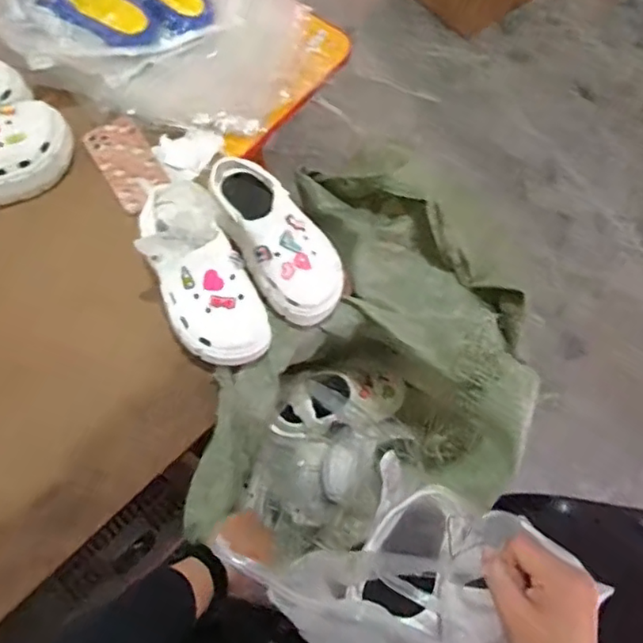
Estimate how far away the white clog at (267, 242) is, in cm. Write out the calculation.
Edges: (224, 156), (327, 318)
Actual size ≈ 25.8 cm
Apparent size = sqrt((327 - 224)^2 + (318 - 156)^2) = 192 px
Focal length ≈ 590 px
Depth = focal length * actual size / apparent size = 590 * 25.8 / 192 = 79.3 cm
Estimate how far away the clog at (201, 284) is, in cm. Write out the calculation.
Edges: (156, 186), (243, 364)
Actual size ≈ 25.6 cm
Apparent size = sqrt((243 - 156)^2 + (364 - 186)^2) = 198 px
Depth = focal length * actual size / apparent size = 590 * 25.6 / 198 = 76.3 cm
